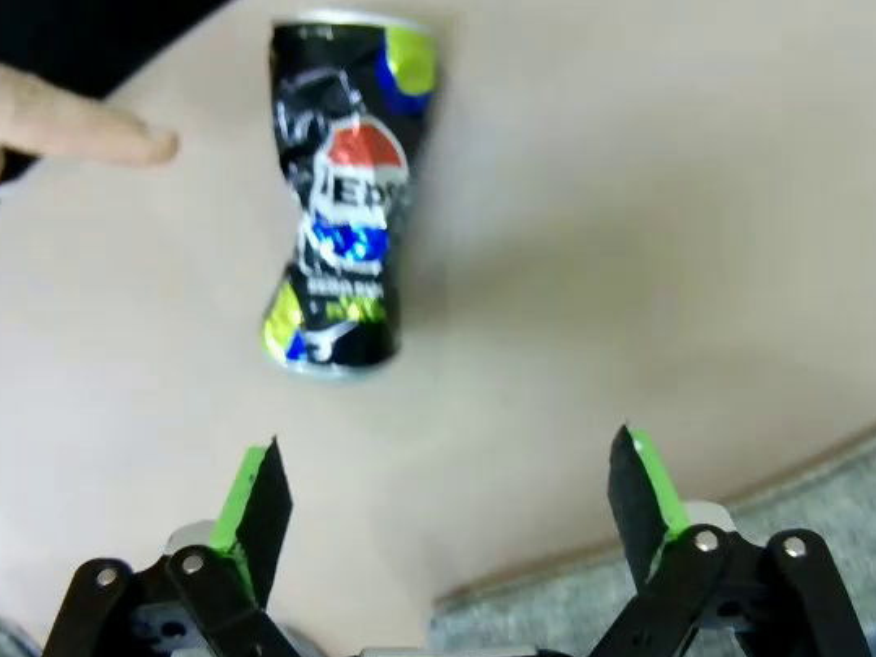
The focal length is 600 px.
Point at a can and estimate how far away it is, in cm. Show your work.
Pixel: (345, 195)
Endpoints: (348, 373), (355, 15)
Apparent size = √((355 − 348)² + (373 − 15)²) = 358 px
Actual size ≈ 10.5 cm
Distance from the camera = focal length × actual size / apparent size = 600 × 10.5 / 358 = 17.6 cm
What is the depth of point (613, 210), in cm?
19.7
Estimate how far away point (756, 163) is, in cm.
18.0
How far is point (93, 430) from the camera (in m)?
0.29
